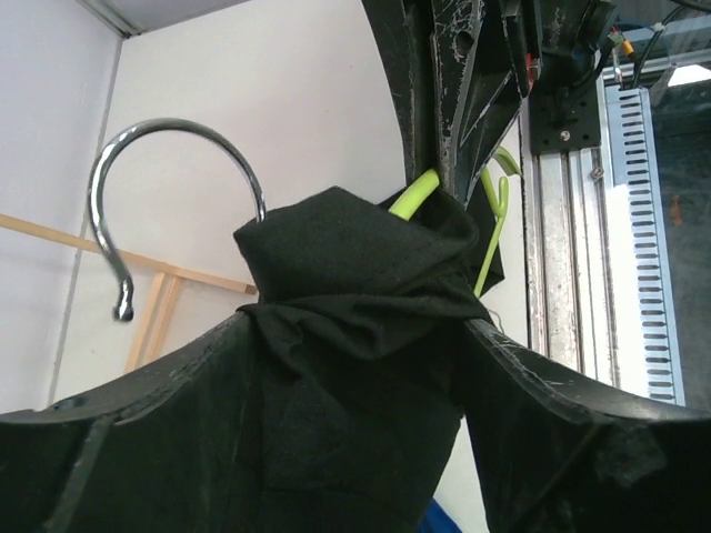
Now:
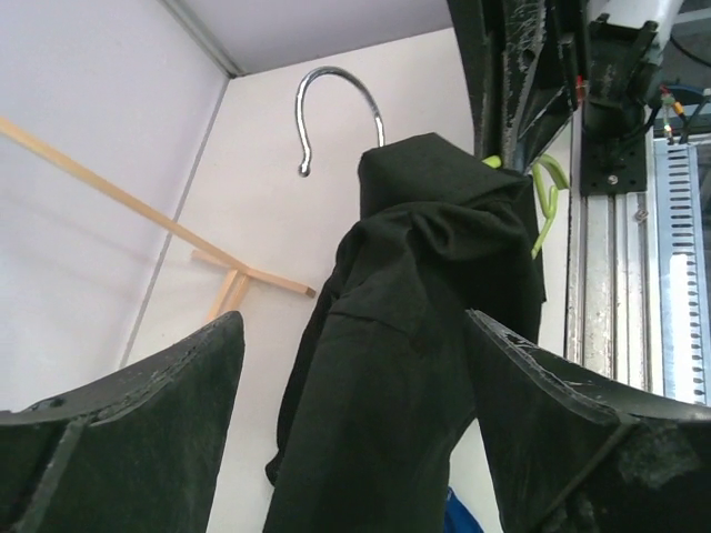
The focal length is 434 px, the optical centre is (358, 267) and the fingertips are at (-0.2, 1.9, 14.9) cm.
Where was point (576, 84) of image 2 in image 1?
[525, 66]
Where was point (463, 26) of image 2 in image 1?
[376, 1]
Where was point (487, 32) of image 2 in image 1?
[407, 8]
